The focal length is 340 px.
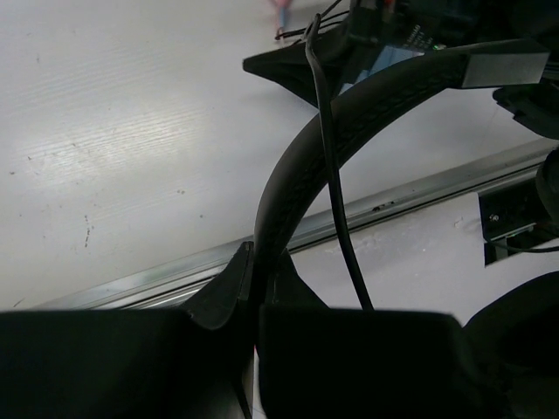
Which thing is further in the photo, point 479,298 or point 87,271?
point 479,298

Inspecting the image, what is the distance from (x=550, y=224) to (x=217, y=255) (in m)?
0.54

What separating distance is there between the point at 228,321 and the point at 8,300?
1.582 feet

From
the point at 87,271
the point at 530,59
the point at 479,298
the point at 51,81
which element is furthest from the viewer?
the point at 479,298

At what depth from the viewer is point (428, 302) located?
0.54 meters

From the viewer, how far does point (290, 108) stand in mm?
444

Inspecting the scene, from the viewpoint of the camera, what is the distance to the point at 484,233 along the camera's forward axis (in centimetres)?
53.0

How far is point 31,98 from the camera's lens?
38.3 cm

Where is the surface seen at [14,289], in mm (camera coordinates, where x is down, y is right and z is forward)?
(94, -324, 414)

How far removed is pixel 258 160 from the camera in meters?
0.45

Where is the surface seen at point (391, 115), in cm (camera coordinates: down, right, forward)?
(-2.8, 3.2, 9.9)

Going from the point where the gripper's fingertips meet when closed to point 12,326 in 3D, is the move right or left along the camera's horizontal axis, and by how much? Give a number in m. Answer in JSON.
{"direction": "left", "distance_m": 0.020}

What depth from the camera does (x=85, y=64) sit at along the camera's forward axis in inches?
15.26

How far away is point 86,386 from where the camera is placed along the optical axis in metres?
0.03

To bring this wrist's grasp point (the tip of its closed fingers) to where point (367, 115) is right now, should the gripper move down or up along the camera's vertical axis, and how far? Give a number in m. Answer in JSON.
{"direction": "up", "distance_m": 0.044}

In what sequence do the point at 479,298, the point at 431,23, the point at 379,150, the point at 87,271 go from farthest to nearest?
the point at 479,298 > the point at 379,150 > the point at 87,271 > the point at 431,23

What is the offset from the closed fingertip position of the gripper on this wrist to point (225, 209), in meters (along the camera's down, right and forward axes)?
(-0.020, -0.064, 0.302)

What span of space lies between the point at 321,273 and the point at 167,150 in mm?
265

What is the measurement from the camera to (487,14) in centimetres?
22.2

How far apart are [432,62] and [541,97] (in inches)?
7.96

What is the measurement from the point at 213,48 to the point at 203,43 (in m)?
0.01

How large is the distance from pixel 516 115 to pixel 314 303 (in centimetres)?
26.6

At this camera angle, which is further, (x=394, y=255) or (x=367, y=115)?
(x=394, y=255)

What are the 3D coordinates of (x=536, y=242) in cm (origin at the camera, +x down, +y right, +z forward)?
(4.9, 42.3, 55.8)

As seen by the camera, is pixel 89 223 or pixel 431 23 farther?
pixel 89 223

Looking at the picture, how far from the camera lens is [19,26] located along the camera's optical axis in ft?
1.21

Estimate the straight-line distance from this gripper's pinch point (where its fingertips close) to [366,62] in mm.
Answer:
175
